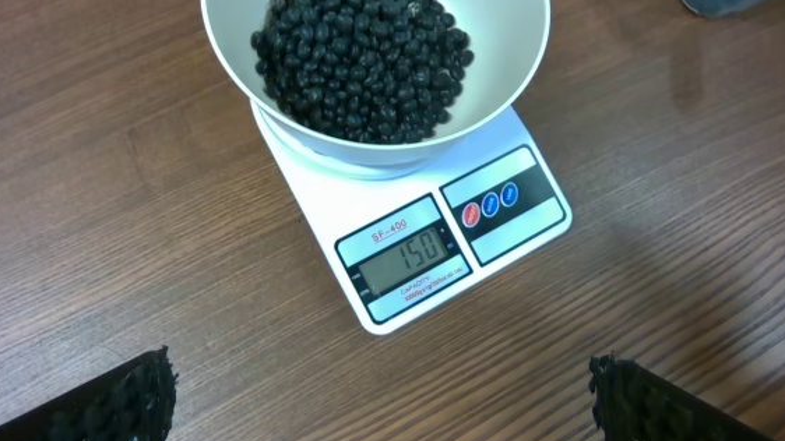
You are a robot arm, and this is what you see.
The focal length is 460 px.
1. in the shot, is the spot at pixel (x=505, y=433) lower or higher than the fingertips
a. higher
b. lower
b.
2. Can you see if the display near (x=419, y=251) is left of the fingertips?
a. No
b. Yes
a.
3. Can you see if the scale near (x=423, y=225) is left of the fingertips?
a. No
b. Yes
a.
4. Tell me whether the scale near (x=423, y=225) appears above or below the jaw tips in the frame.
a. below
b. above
b.
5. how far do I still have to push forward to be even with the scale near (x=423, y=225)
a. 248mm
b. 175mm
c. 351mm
b.
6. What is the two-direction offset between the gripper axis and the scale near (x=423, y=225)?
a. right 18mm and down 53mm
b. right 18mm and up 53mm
a.
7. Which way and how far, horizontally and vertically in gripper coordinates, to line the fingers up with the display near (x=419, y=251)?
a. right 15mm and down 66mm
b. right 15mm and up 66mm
a.
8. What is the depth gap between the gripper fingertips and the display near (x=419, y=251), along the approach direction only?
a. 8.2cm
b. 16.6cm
b.
